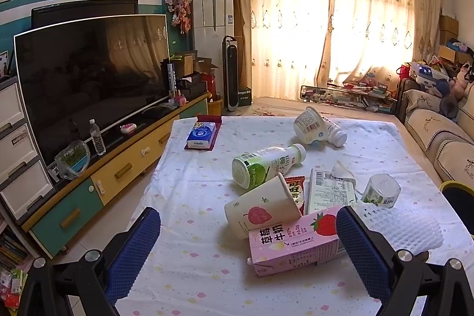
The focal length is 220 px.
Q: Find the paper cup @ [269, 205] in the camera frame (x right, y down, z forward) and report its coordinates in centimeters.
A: (2.8, 6.3, 24.3)
